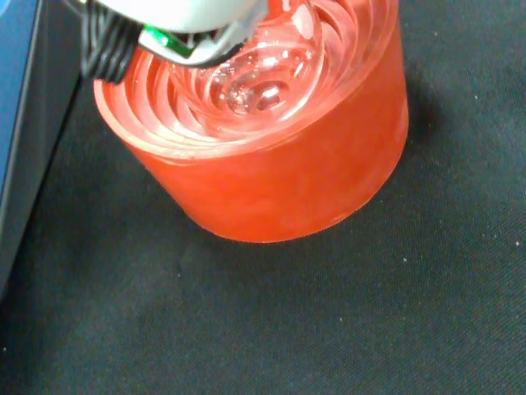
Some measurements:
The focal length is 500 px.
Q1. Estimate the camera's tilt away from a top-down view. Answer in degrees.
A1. 36

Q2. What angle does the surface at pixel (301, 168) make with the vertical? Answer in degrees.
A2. 0

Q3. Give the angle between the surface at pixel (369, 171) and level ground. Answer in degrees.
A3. 88

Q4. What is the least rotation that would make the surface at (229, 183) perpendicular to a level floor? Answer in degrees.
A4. 0

